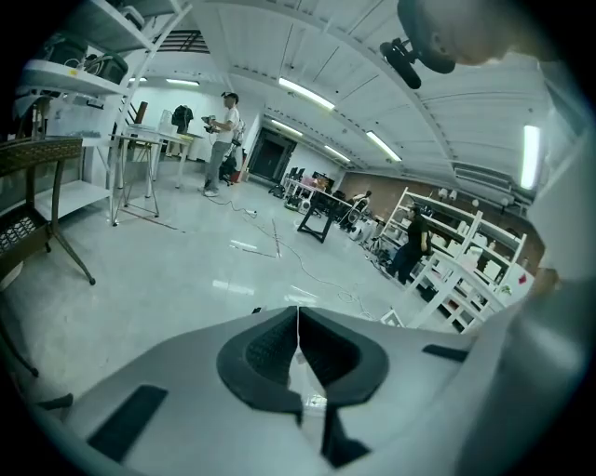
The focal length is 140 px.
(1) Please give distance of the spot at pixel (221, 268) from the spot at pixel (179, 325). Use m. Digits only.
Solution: 0.483
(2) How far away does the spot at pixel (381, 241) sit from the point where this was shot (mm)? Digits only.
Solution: 3443
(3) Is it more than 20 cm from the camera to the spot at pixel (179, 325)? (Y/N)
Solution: Y
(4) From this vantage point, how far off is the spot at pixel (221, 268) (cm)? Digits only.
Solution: 90.2
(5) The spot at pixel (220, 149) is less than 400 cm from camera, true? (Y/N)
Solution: Y
